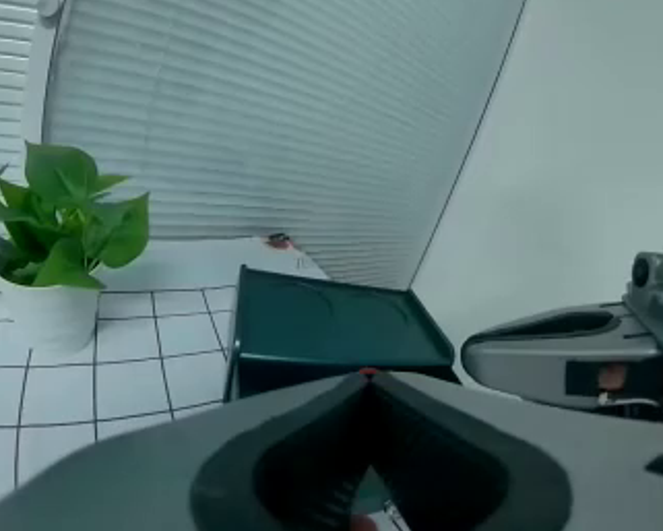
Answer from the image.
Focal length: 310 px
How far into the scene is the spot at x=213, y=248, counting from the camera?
Roughly 547 millimeters.
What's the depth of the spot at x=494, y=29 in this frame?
703 millimeters or so.
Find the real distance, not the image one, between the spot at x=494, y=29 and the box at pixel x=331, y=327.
Roughly 982 millimeters in a straight line.
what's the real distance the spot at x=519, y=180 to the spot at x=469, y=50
Somewhere around 421 millimeters.
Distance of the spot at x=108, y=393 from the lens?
The spot at x=108, y=393 sits about 261 millimeters away.
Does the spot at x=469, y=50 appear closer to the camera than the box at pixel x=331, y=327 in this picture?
No
